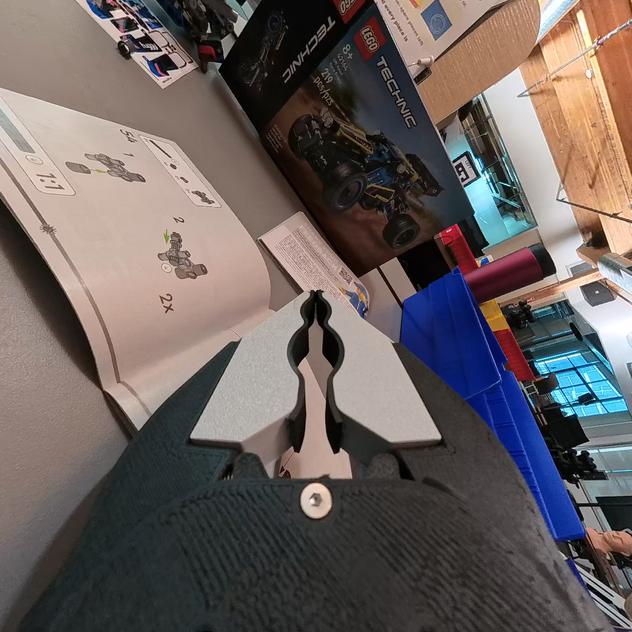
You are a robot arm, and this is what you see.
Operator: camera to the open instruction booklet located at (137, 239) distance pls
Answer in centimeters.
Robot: approx. 11.3 centimeters
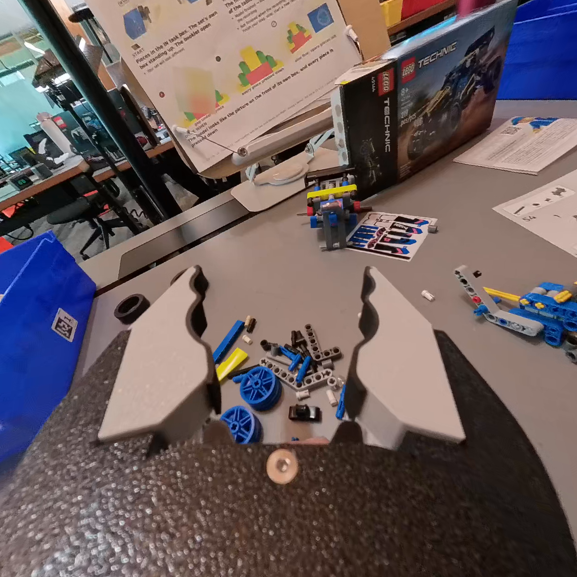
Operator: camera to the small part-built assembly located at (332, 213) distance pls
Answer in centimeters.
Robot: approx. 28.7 centimeters
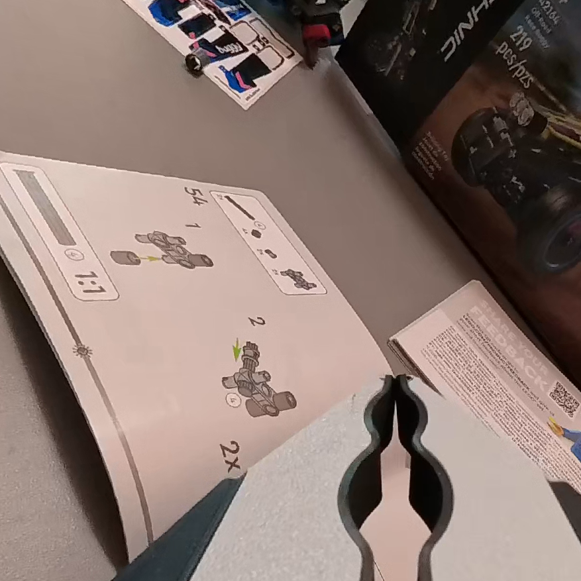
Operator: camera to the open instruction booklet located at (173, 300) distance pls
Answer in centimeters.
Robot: approx. 16.7 centimeters
